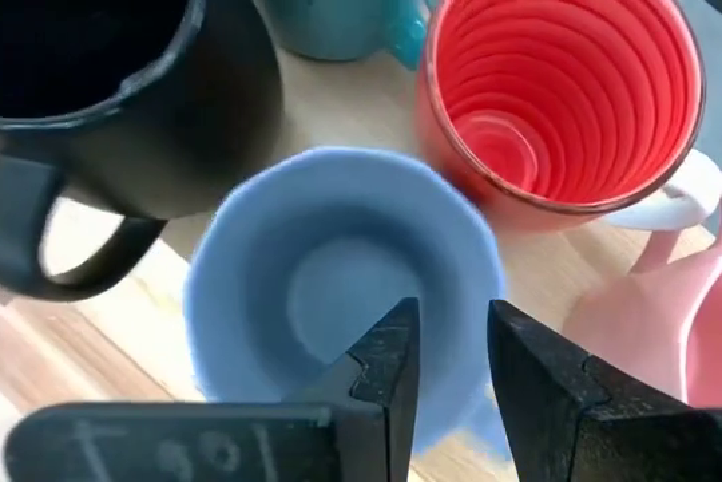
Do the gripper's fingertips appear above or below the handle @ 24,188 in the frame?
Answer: below
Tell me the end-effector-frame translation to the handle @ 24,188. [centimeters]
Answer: 11.5 left; 2.9 up; 1.7 forward
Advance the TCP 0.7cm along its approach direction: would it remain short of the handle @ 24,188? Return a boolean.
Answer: true
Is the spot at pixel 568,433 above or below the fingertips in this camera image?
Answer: below
